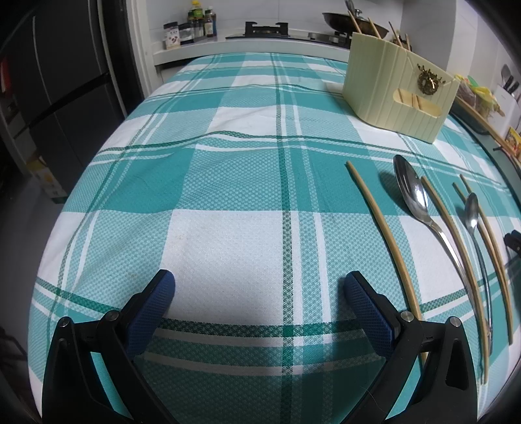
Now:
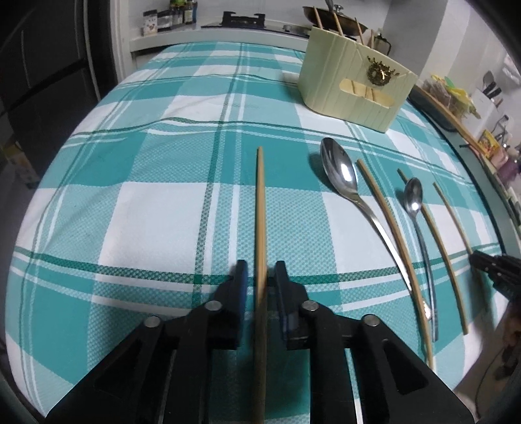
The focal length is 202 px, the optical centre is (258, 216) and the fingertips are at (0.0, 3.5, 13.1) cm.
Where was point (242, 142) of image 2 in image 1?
[310, 160]
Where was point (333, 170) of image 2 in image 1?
[408, 192]
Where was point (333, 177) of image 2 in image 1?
[409, 199]
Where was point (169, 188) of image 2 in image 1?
[236, 218]
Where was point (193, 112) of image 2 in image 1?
[245, 125]
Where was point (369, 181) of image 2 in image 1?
[435, 200]
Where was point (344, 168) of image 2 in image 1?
[417, 189]
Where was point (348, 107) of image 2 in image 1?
[401, 118]
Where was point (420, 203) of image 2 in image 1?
[477, 218]
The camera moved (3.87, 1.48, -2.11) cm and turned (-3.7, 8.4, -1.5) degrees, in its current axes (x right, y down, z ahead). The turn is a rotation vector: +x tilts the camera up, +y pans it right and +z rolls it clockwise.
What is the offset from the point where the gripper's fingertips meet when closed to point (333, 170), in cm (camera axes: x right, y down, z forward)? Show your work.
In image 1: (408, 192)
Lens distortion: too large to triangulate
Depth by eye ≈ 17.0 cm
Right of the camera ≈ 6.8 cm
Down from the camera ≈ -4.1 cm
From the fingertips = (right, down, depth) - fingertips = (6.8, -4.1, 17.0) - (0.0, 3.5, 13.1) = (6.8, -7.6, 3.9) cm
Is that point where the fingertips would close? no
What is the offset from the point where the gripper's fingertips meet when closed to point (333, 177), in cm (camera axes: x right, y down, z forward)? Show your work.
In image 1: (409, 199)
Lens distortion: too large to triangulate
Depth by eye ≈ 17.1 cm
Right of the camera ≈ 6.8 cm
Down from the camera ≈ -3.5 cm
From the fingertips = (right, down, depth) - fingertips = (6.8, -3.5, 17.1) - (0.0, 3.5, 13.1) = (6.8, -7.0, 4.0) cm
Is that point where the fingertips would close? no
